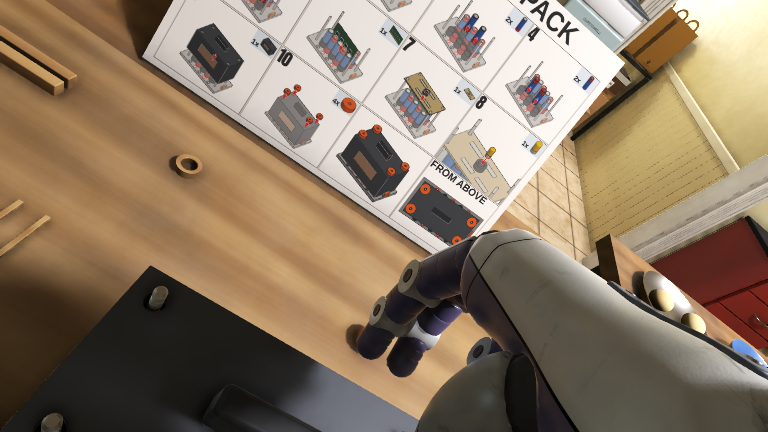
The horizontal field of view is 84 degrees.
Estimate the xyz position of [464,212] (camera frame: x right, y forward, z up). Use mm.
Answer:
(96, 506, 4)

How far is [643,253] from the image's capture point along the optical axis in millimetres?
2313

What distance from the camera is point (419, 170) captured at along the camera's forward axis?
48.9cm

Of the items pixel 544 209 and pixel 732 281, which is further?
pixel 544 209

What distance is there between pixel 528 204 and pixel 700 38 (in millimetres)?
1954

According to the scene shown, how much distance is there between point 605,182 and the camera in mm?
3063

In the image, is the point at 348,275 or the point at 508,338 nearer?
the point at 508,338

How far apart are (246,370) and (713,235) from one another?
8.447 ft

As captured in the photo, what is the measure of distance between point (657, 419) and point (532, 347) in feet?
0.09

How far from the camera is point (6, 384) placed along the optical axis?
0.24 meters

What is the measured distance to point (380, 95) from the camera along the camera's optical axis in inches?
18.21

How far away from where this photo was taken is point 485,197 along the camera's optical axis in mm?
502

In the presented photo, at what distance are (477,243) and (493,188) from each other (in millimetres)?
378

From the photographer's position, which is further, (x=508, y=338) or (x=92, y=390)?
(x=92, y=390)

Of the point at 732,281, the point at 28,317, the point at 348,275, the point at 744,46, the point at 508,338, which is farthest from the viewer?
the point at 744,46

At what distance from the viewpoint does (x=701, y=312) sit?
2.980 feet

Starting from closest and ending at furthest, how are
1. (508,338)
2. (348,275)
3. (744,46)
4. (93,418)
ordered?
(508,338)
(93,418)
(348,275)
(744,46)

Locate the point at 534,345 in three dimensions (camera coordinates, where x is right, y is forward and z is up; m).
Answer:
(0.032, 0.091, -0.028)

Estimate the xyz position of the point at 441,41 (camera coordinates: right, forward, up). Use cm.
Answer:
(6.1, 45.1, 18.5)

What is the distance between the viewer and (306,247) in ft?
1.35

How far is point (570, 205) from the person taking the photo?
299.8 centimetres

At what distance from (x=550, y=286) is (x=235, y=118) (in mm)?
430

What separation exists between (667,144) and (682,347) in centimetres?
324.5
